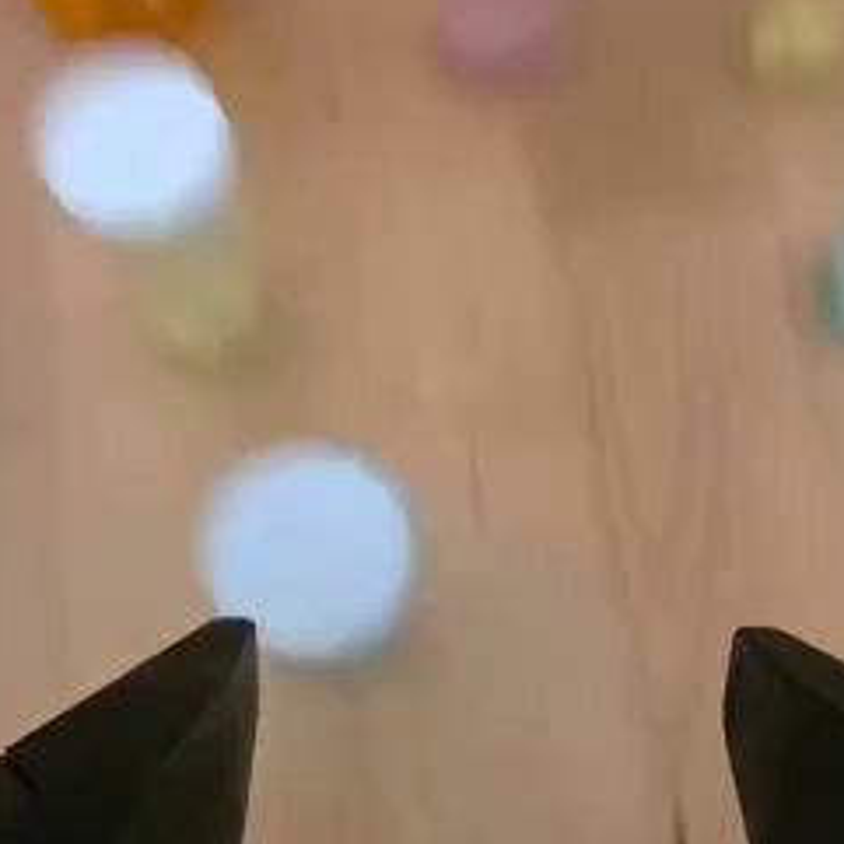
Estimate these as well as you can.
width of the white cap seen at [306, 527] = 1.0 inches.
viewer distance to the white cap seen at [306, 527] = 5.4 inches.
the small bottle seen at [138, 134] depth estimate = 5.9 inches.
